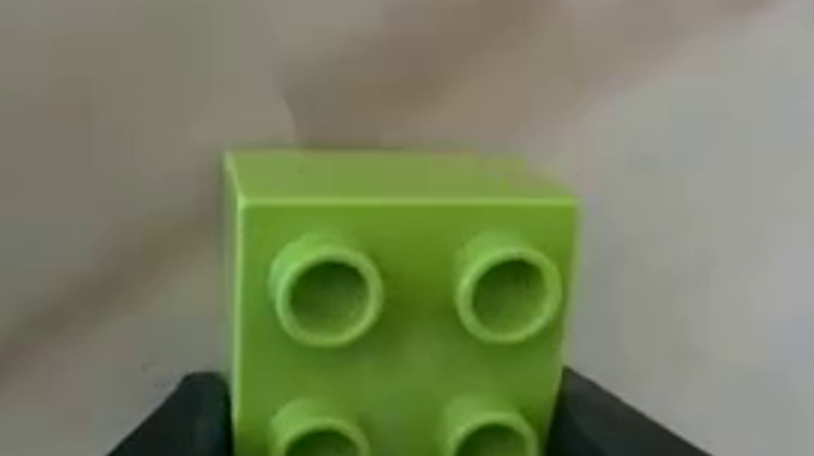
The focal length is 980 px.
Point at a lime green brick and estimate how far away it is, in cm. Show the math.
Position in the image: (397, 325)
Endpoints: (232, 330), (566, 330)
Size in pixels = 566 − 232 = 334 px
Actual size ≈ 3.1 cm
Depth = focal length × actual size / size in pixels = 980 × 3.1 / 334 = 9.1 cm
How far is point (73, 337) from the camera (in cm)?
10.2
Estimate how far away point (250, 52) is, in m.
0.098
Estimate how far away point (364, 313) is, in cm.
8.5
